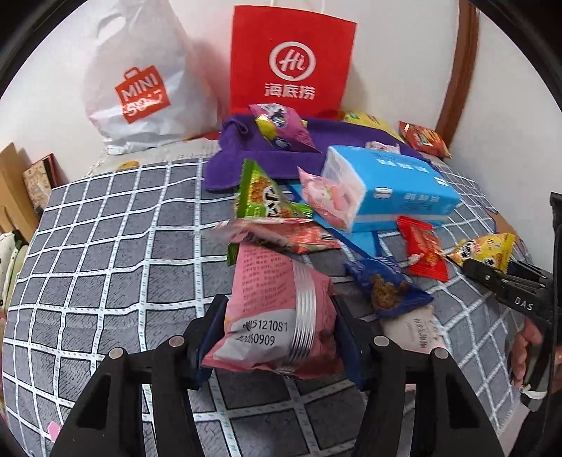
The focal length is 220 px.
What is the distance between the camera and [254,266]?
9.9cm

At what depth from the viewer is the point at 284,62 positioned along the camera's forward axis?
0.289 metres

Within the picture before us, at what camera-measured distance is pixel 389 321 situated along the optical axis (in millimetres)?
123

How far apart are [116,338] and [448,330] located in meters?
0.245

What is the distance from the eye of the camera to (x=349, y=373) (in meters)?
0.071

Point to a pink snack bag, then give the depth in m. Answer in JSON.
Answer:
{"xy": [274, 309], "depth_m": 0.084}

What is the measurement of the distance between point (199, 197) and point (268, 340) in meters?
0.180

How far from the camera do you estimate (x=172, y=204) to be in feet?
0.663

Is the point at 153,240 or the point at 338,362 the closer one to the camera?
the point at 338,362

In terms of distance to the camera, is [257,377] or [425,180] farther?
[425,180]

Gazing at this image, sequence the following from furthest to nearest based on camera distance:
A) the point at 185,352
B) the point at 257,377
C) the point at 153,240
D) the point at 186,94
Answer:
the point at 186,94
the point at 153,240
the point at 257,377
the point at 185,352

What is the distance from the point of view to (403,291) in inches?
5.23

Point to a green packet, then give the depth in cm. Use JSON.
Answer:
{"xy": [262, 196], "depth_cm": 14.4}

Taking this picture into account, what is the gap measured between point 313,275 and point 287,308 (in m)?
0.025

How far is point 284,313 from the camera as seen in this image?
0.084m

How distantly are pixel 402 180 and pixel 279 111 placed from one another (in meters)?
0.191

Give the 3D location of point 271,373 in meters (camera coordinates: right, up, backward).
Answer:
(-0.003, -0.071, -0.104)

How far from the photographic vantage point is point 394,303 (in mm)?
129

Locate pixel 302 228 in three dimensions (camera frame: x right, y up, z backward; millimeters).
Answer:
(18, 12, -157)
